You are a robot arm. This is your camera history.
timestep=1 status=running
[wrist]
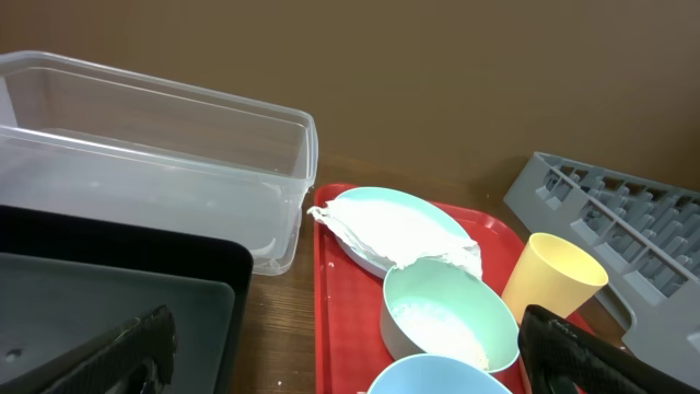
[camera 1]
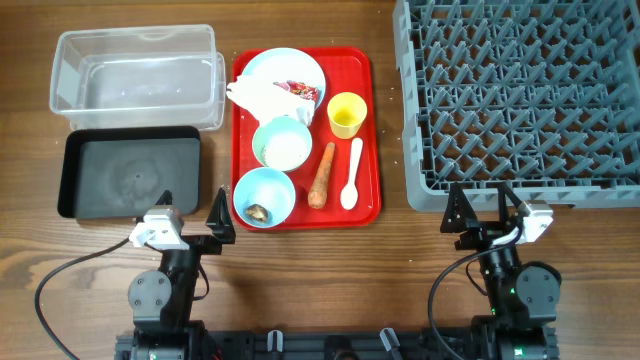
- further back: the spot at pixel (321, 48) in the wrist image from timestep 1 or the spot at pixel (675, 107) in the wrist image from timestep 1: The spot at pixel (675, 107) in the wrist image from timestep 1.
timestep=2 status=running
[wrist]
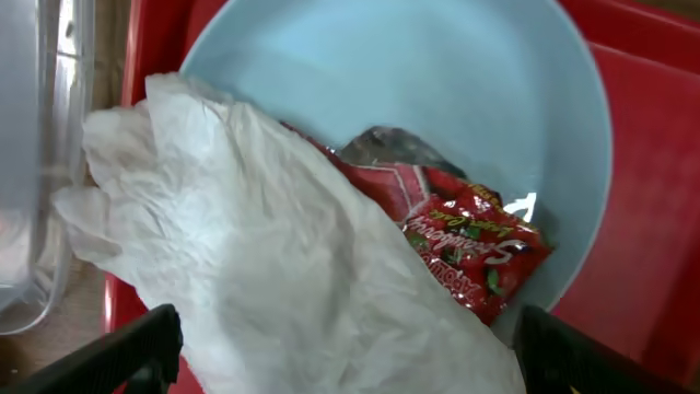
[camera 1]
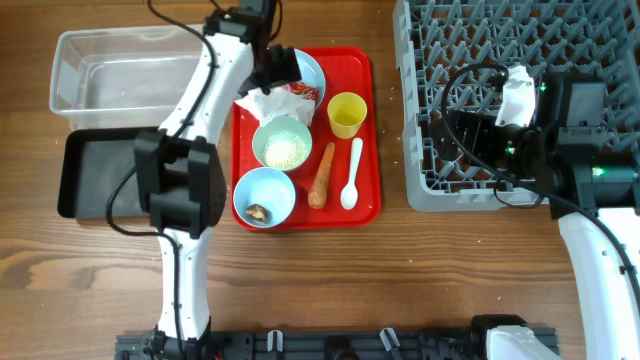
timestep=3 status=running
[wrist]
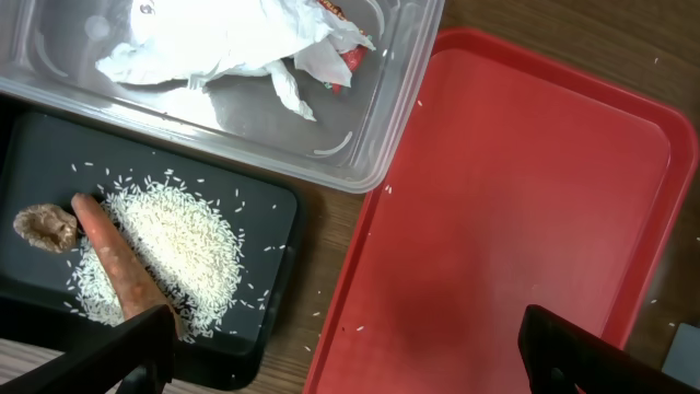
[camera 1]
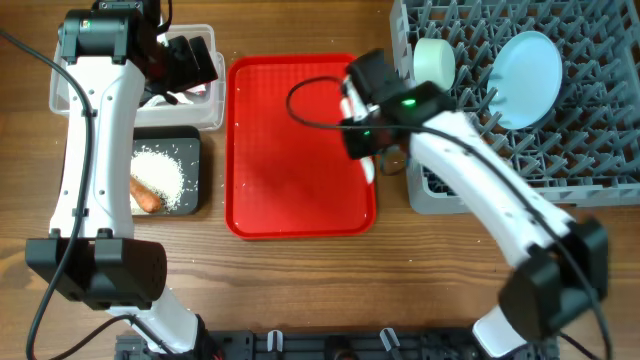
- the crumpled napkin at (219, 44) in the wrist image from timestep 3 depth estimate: 28.2cm.
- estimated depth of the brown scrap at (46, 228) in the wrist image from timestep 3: 28.9cm.
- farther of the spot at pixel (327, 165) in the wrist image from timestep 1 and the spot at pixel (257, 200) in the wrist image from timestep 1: The spot at pixel (327, 165) in the wrist image from timestep 1.
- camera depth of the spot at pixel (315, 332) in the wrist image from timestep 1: 29.5cm.
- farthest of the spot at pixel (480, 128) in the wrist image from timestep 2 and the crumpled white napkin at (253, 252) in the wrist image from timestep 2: The spot at pixel (480, 128) in the wrist image from timestep 2.
